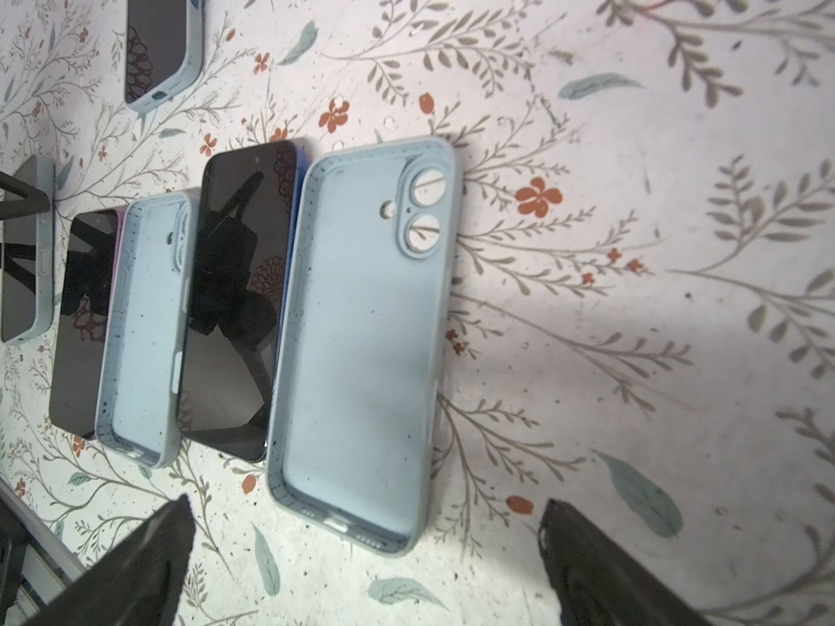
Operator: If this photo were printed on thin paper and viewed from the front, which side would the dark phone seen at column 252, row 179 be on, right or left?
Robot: left
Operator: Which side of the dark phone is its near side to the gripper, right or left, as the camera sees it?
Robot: right
